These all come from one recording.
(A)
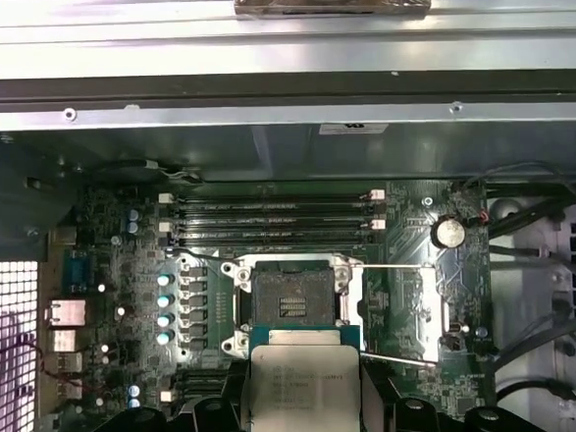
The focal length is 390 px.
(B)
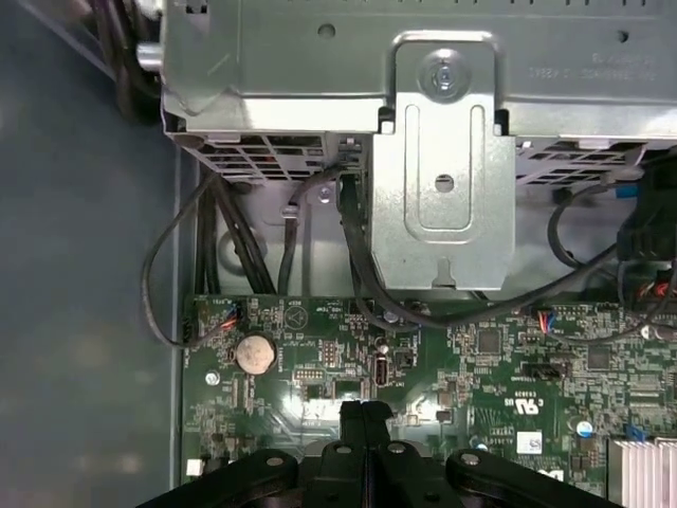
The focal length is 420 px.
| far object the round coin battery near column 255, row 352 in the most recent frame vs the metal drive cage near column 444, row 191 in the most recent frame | The round coin battery. |
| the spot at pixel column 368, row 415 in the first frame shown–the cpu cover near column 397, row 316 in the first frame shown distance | 15.0 centimetres. |
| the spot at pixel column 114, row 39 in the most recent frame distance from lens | 13.2 centimetres. |
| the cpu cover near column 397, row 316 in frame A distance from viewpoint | 27.8 centimetres. |
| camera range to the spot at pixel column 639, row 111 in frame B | 14.3 centimetres. |
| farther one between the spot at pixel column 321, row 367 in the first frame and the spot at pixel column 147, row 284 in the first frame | The spot at pixel column 147, row 284 in the first frame. |
